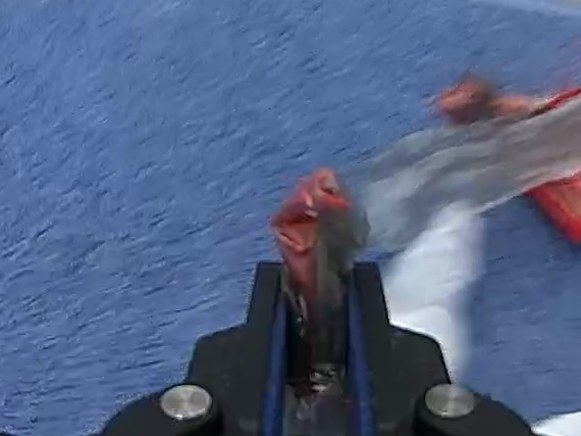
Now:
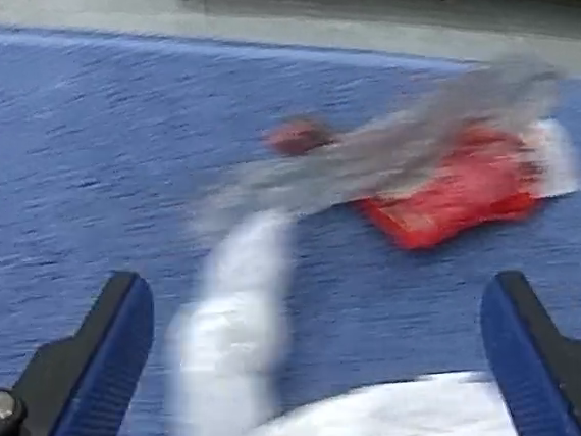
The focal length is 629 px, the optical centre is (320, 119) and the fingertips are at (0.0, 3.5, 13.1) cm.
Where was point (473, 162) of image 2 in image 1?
out of view
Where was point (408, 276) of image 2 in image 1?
[572, 270]
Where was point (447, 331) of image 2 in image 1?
out of view
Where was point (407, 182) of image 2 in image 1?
[578, 164]
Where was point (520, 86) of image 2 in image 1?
out of view
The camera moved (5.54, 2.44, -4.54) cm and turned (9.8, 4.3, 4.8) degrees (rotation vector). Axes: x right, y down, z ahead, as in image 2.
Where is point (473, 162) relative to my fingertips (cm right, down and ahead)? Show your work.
In image 1: out of view, so can't triangulate
Estimated depth ≈ 31.4 cm
Right of the camera ≈ 7.8 cm
Down from the camera ≈ 2.2 cm
From the fingertips = (right, down, depth) - fingertips = (7.8, 2.2, 31.4) - (0.0, 3.5, 13.1) = (7.8, -1.3, 18.3) cm
Would the fingertips close on that exact spot? no
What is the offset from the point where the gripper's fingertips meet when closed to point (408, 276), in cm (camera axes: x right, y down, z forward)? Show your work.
In image 1: (572, 270)
Lens distortion: too large to triangulate
Estimated depth ≈ 28.9 cm
Right of the camera ≈ 4.1 cm
Down from the camera ≈ 7.4 cm
From the fingertips = (right, down, depth) - fingertips = (4.1, 7.4, 28.9) - (0.0, 3.5, 13.1) = (4.1, 3.9, 15.8) cm
Would the fingertips close on that exact spot? no
